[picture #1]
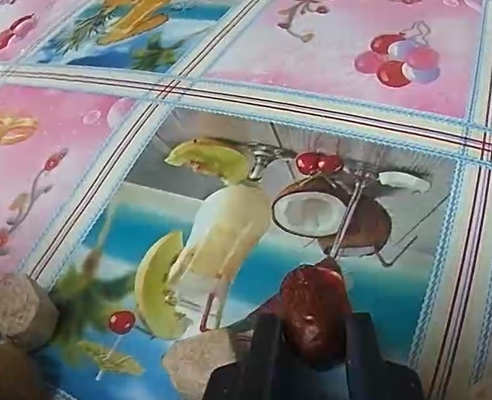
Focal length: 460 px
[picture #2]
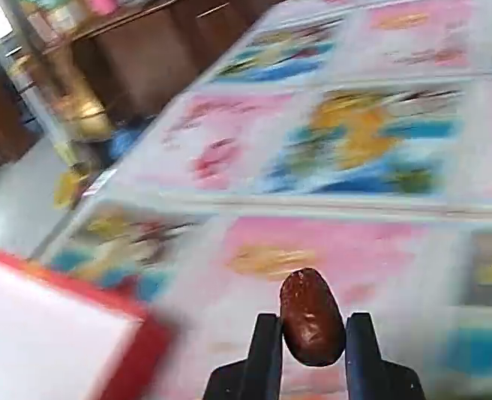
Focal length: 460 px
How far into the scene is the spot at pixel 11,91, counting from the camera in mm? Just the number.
3397
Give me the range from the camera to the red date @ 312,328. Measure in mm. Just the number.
115
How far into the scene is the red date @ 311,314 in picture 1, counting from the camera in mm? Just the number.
119
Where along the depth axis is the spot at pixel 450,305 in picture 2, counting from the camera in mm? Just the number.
181
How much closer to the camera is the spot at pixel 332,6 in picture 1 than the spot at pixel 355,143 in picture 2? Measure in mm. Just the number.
55
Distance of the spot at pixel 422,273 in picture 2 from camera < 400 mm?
Yes.
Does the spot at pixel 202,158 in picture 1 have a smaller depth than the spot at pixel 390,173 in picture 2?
Yes.
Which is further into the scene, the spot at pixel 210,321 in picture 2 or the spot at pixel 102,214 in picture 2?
spot at pixel 102,214 in picture 2
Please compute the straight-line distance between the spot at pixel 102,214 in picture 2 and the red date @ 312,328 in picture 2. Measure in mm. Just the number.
281
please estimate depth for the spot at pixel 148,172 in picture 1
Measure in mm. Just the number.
184
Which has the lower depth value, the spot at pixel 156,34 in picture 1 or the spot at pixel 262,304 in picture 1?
spot at pixel 262,304 in picture 1
